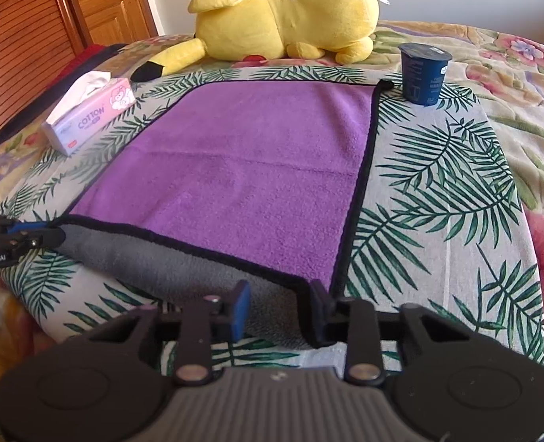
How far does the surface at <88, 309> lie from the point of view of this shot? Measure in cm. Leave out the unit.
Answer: 18.1
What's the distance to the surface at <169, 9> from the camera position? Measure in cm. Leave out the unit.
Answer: 140.8
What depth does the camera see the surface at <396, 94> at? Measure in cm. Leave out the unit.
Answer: 32.2
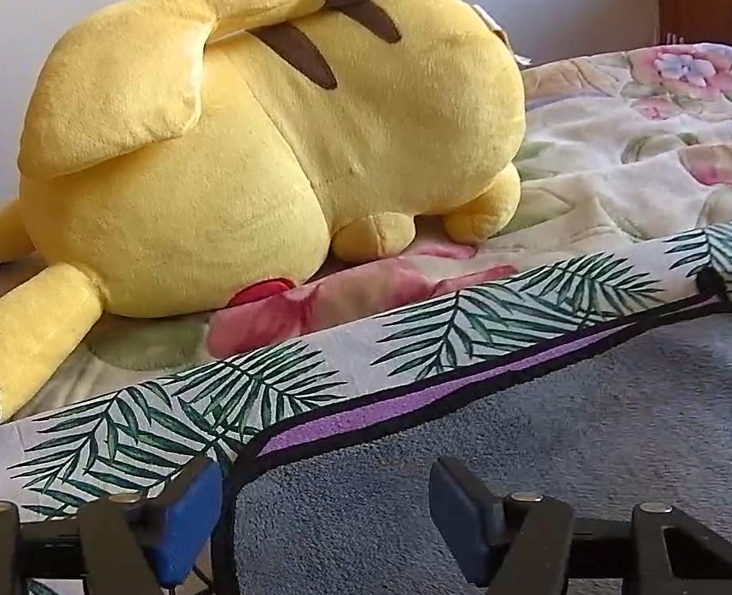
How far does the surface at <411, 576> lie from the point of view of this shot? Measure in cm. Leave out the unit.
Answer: 17.9
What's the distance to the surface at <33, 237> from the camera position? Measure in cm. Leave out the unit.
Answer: 34.8
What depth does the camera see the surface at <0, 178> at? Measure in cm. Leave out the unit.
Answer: 122.0
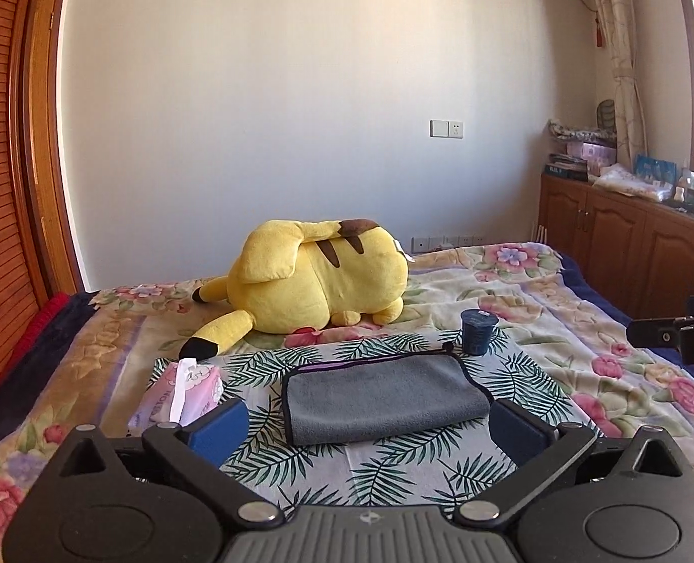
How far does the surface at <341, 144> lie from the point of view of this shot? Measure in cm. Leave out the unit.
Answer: 162.0
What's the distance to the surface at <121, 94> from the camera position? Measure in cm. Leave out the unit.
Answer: 134.4
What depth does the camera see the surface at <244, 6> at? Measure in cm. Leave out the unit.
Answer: 129.8
